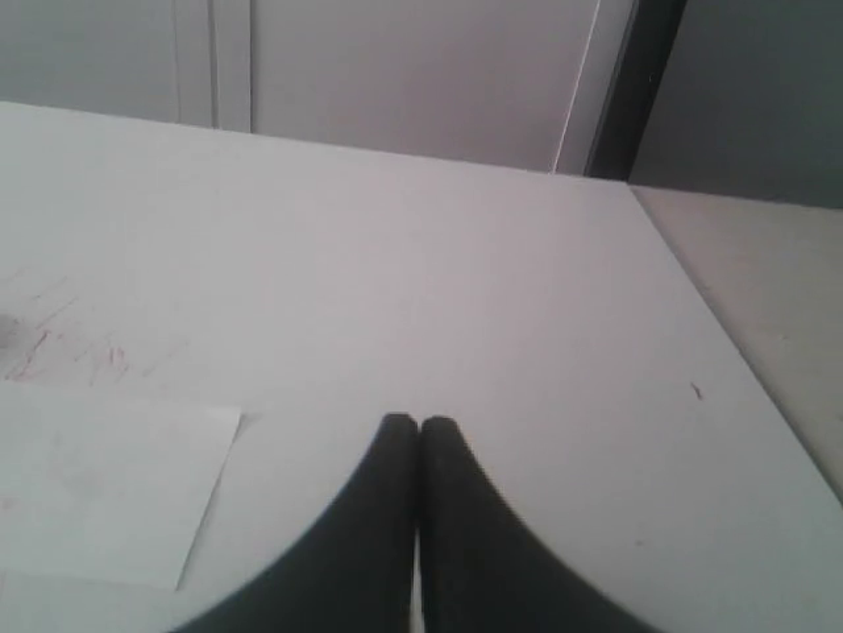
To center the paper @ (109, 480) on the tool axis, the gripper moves 152 millimeters left and 127 millimeters down.
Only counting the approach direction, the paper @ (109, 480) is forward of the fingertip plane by 169 millimeters.
